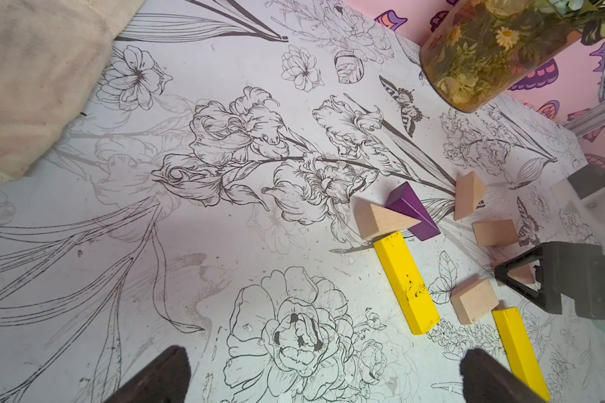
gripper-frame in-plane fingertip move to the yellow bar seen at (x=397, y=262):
0.07 m to the right, 0.09 m down.
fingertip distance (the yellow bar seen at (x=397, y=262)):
0.20 m.
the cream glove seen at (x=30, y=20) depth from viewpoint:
0.21 m.
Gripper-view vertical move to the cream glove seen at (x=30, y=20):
Up.
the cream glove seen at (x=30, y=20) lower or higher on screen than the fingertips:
Higher.
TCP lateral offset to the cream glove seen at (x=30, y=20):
0.22 m to the left.
